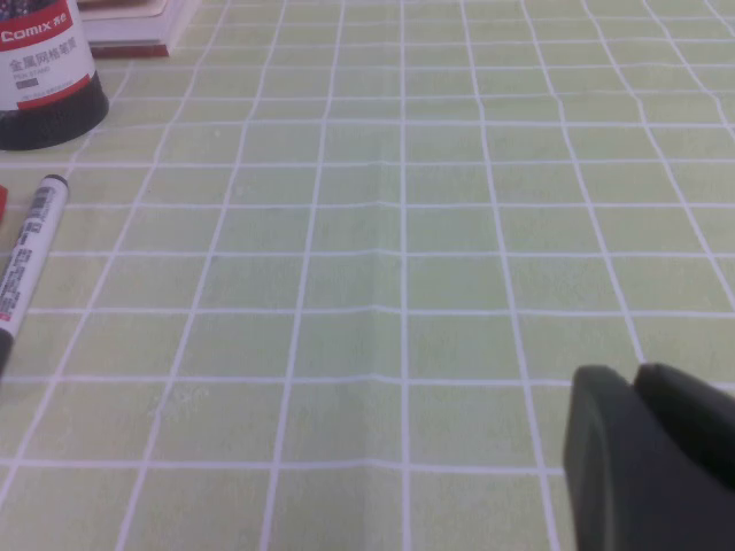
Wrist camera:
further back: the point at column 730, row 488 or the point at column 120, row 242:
the point at column 120, row 242
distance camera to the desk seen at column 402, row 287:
0.318 m
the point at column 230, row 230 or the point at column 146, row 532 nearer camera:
the point at column 146, row 532
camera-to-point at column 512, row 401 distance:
0.268 m
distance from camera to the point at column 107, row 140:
0.424 m
